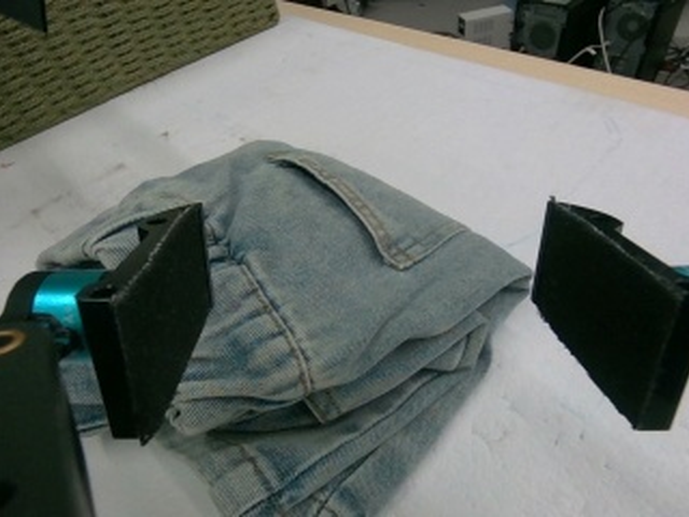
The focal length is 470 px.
> Does the woven basket @ (85, 65) appear deeper in the image than pixel (603, 35)? Return a boolean.
False
> Depth estimate for pixel (186, 143), please. Reply in plain English.
I'd estimate 15.1 inches.
> What's the z-distance of pixel (201, 255) from the camera? Reply in plain English.
The depth is 4.1 inches.
